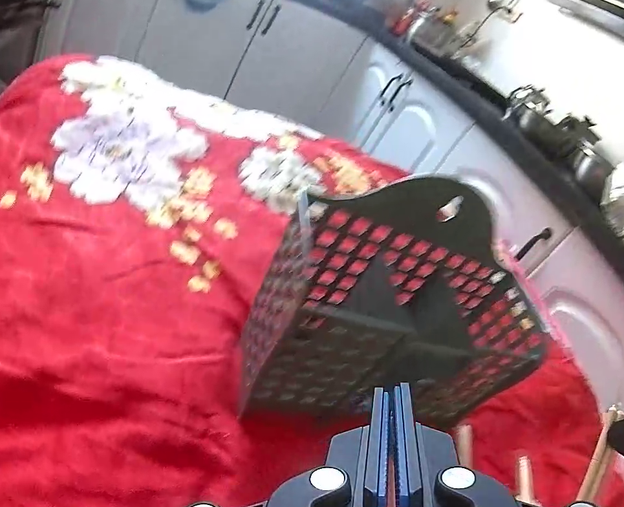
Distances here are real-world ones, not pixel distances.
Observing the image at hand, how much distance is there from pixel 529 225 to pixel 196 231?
2.036ft

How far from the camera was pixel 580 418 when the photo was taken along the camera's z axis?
363 mm

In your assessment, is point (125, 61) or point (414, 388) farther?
point (125, 61)

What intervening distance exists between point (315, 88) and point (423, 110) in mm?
653

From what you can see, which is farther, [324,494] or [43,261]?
[43,261]

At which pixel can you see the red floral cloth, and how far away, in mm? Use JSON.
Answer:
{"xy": [62, 297], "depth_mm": 225}

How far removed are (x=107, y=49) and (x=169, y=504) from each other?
5.174 ft

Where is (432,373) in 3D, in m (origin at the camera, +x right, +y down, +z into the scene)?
(0.072, 0.072, 0.225)

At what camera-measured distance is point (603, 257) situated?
52.8cm

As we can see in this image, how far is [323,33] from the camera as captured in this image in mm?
1395

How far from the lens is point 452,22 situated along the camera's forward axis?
5.447 ft

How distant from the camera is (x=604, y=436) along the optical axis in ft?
0.506

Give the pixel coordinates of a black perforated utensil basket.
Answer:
(385, 310)

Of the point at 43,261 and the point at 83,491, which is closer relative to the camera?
the point at 83,491

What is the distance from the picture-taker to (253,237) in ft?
1.159

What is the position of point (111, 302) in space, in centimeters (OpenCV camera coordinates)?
(-13.5, 2.8, 24.2)

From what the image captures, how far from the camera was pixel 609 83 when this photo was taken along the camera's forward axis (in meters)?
1.017

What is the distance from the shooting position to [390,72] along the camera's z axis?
1.246 meters

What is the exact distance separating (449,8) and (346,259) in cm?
217.1
